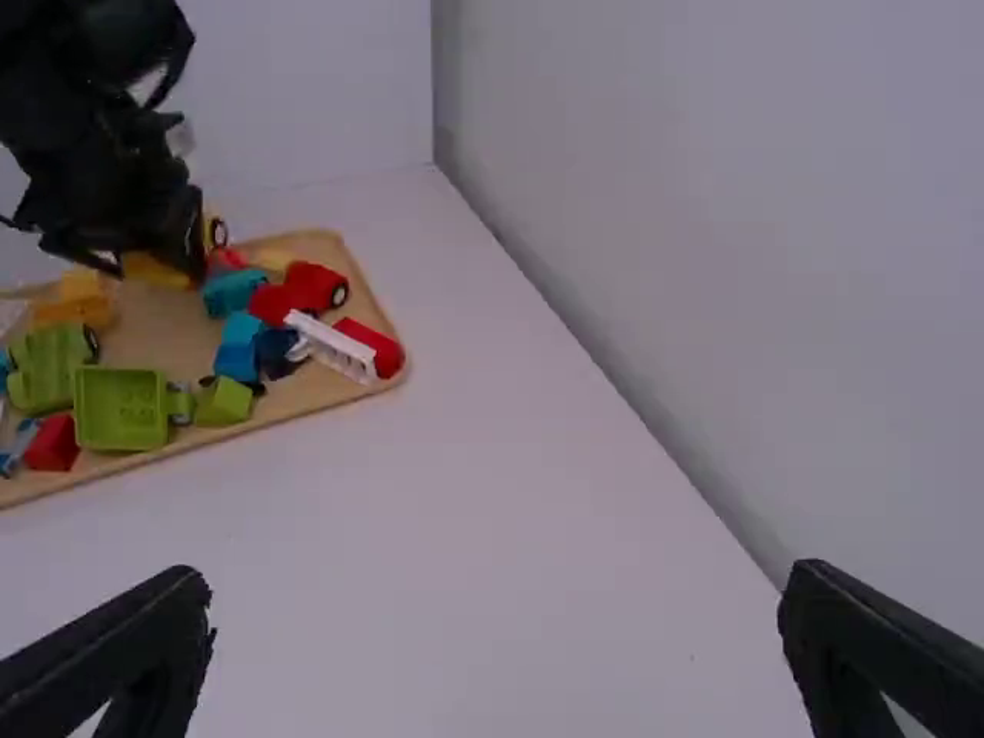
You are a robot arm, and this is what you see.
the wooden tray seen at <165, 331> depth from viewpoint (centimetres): 58
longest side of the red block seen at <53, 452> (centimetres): 4
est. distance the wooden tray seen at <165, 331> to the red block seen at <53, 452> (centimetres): 16
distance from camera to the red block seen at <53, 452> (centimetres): 45
